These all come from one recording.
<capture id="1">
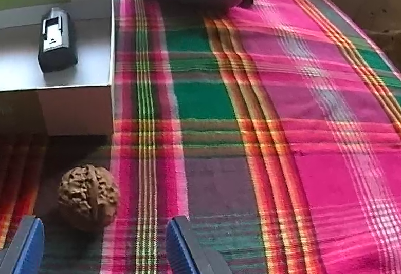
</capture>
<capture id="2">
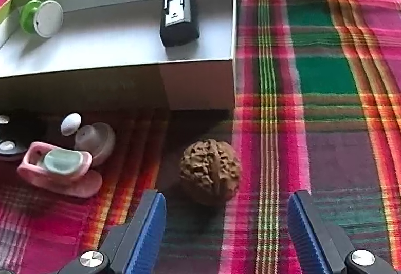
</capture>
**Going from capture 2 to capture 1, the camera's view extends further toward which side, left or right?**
Right.

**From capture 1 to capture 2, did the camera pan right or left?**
Left.

